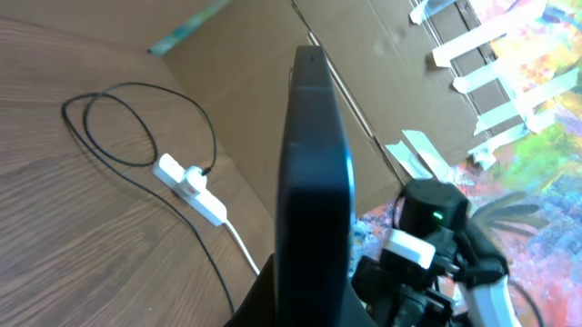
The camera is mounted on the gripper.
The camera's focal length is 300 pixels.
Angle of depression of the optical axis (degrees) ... 12
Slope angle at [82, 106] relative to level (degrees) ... 0
